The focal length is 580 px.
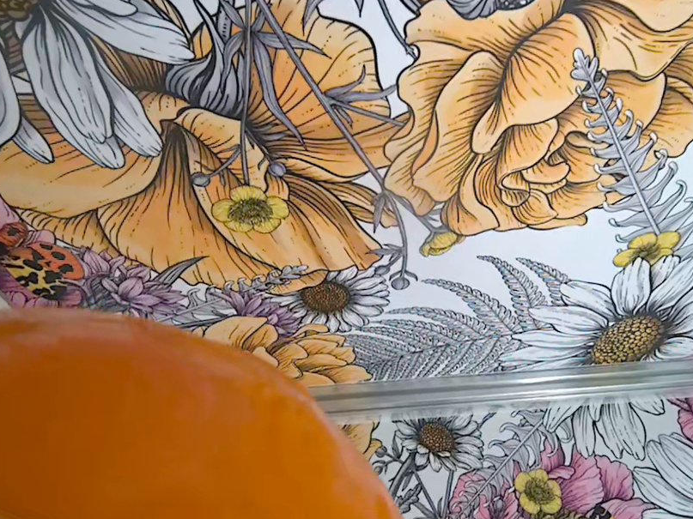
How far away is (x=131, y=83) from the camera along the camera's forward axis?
45.5 centimetres

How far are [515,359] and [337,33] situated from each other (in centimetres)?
49.5

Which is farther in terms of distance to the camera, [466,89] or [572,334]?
[572,334]

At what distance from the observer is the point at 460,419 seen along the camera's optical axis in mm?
787

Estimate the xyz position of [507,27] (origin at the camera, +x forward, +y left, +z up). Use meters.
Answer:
(0.416, -0.118, 0.154)

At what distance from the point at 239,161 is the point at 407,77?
0.509 ft

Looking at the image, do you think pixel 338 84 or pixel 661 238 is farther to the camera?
pixel 661 238

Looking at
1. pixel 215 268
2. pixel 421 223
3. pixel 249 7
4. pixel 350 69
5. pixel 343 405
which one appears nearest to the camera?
pixel 249 7

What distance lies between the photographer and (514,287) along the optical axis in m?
0.639

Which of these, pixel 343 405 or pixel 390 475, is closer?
pixel 390 475

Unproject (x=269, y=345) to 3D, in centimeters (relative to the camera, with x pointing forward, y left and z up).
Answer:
(72.2, 8.8, -10.0)

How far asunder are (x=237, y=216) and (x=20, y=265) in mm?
218

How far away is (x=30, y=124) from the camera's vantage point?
485mm

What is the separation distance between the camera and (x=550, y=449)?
0.744m

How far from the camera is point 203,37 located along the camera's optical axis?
428mm

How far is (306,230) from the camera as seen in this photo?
1.873ft

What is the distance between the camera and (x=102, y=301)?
0.655 meters

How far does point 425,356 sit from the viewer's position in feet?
2.469

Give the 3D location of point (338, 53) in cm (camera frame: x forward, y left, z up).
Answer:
(43.4, 0.1, 13.5)

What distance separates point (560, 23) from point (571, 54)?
0.027m

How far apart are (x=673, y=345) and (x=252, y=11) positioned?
25.94 inches

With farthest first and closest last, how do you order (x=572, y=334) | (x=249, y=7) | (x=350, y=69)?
(x=572, y=334), (x=350, y=69), (x=249, y=7)

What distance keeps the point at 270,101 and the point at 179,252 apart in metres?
0.195
